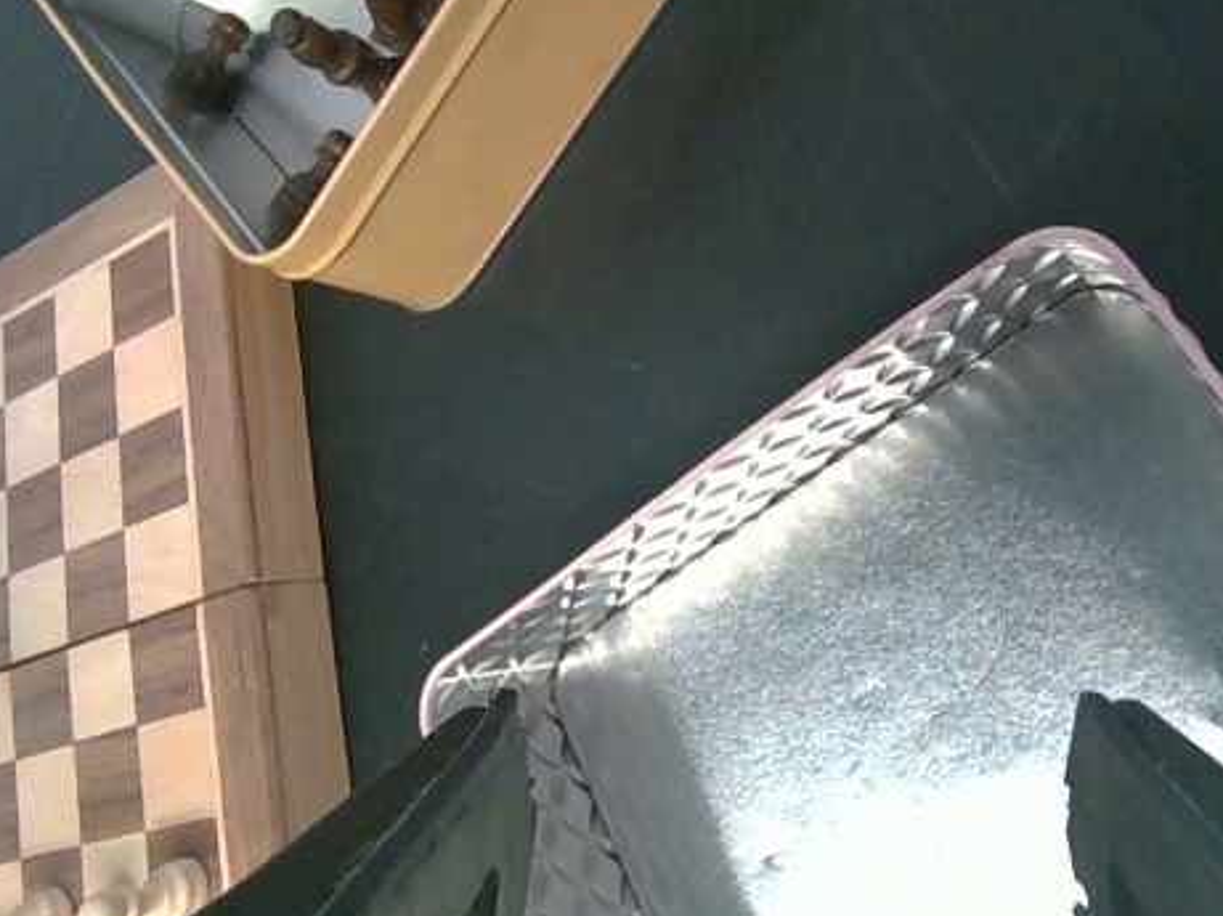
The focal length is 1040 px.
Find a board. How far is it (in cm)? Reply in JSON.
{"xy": [133, 681], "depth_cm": 30.0}
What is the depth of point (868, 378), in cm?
20.2
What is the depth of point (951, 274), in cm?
23.1
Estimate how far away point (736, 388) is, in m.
0.252
